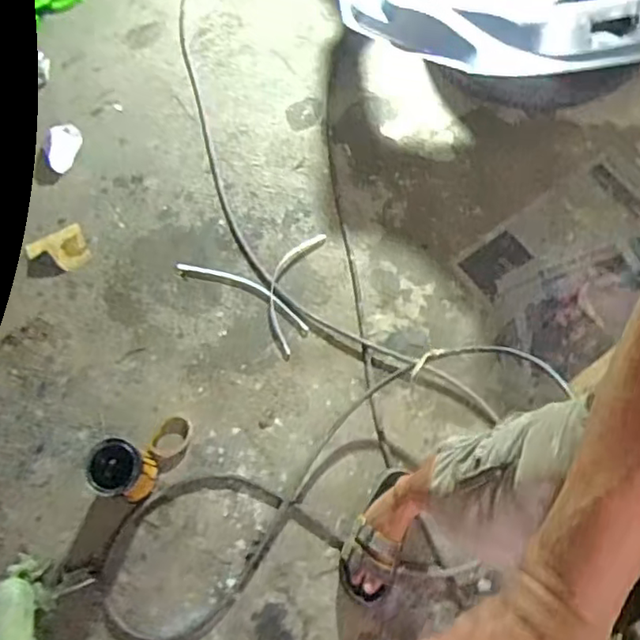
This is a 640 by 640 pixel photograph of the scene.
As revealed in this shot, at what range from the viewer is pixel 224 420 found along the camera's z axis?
4.339 feet

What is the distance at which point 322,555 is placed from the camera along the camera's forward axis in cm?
122.0

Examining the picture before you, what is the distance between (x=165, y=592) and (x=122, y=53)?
1356 millimetres

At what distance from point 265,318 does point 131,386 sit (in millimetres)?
330

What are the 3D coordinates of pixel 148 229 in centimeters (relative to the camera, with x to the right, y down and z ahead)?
(-41.6, -21.9, 149.6)

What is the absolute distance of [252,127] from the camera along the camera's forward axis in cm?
158.8

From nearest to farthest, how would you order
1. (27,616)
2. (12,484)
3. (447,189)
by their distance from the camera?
(27,616) < (12,484) < (447,189)

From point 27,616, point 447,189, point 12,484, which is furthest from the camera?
point 447,189

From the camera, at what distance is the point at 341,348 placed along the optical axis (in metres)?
1.361

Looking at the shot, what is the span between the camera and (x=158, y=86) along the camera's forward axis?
64.81 inches

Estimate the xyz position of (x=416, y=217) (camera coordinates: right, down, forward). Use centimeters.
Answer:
(22.9, -24.2, 146.2)

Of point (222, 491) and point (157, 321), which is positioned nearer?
point (222, 491)

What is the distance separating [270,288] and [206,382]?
0.849ft

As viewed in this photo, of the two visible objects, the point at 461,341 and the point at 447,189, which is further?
the point at 447,189

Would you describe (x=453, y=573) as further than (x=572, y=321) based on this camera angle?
No

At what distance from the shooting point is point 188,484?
1.279 m

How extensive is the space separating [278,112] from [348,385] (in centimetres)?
74.5

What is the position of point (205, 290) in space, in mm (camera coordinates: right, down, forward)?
(-264, -68, 1429)

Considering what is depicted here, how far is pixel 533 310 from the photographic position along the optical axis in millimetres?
1368

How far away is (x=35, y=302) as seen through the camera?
4.739ft

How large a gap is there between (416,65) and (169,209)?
28.28 inches

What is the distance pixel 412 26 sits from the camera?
1.283 m

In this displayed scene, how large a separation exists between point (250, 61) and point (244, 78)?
0.068 meters
